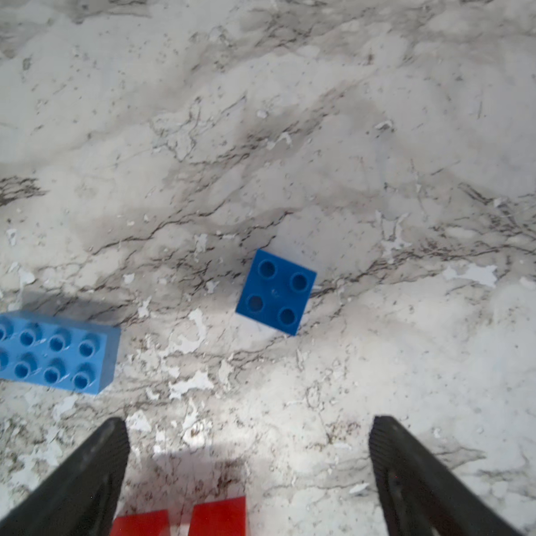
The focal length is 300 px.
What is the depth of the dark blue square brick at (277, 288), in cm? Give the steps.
True size ≈ 3.0 cm
Opposite edges: (263, 323), (289, 262)
Size in pixels = √((289 - 263)² + (323 - 262)²) = 66 px
Depth = focal length × true size / size in pixels = 300 × 3.0 / 66 = 13.6 cm
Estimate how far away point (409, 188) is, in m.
0.18
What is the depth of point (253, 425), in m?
0.18
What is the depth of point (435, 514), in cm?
6.8
